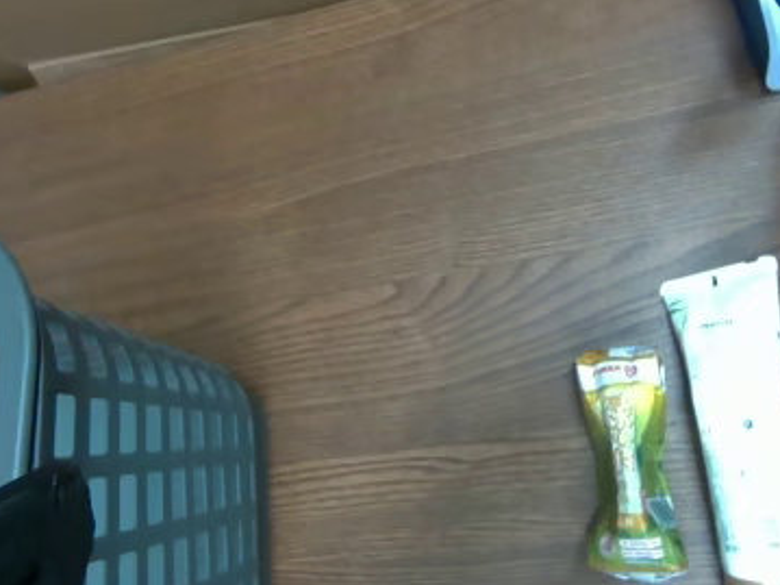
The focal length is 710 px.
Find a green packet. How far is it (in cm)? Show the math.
Pixel: (635, 551)
Edge pixels: (611, 349), (640, 579)
Size in pixels = √((640 − 611)² + (579 − 349)²) = 232 px
True size ≈ 13.3 cm
Depth = focal length × true size ÷ size in pixels = 710 × 13.3 ÷ 232 = 40.7 cm
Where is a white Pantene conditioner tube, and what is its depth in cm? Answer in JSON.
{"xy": [722, 301], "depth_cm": 44.7}
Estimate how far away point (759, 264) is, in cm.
44.5
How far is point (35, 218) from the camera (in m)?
0.646
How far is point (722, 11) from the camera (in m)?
0.523
